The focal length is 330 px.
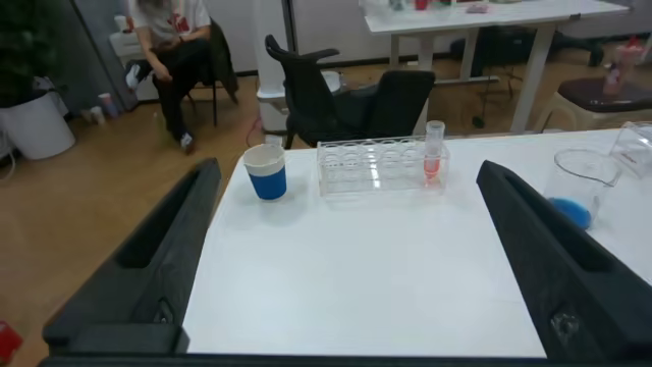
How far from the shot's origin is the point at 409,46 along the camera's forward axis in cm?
333.4

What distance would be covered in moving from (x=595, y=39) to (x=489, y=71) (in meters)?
1.337

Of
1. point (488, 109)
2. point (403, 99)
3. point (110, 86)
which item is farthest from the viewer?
point (110, 86)

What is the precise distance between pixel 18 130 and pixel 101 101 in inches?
26.12

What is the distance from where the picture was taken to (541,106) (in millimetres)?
2289

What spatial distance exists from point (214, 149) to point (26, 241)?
1.119 m

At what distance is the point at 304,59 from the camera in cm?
107.0

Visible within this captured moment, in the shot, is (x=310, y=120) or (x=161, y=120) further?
(x=161, y=120)

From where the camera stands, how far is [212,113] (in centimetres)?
274.8

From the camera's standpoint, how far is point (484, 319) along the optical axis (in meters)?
0.407

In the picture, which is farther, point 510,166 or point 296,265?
point 510,166

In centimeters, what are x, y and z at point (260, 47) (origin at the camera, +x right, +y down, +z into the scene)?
(-37.5, -84.2, 204.8)

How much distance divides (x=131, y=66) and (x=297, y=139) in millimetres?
1133

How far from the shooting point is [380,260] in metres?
0.495

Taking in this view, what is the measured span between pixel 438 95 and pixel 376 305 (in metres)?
2.480

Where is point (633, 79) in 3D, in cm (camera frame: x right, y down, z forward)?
(239.8, -79.1, 250.1)

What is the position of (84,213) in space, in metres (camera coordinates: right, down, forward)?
(-1.335, 0.177, 1.840)

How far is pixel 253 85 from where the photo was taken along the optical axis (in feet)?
10.530

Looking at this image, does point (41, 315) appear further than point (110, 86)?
No

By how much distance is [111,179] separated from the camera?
2084mm

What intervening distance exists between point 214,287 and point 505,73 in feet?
10.252

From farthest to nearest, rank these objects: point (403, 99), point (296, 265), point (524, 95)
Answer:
point (524, 95)
point (403, 99)
point (296, 265)

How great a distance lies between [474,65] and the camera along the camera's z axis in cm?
286.5
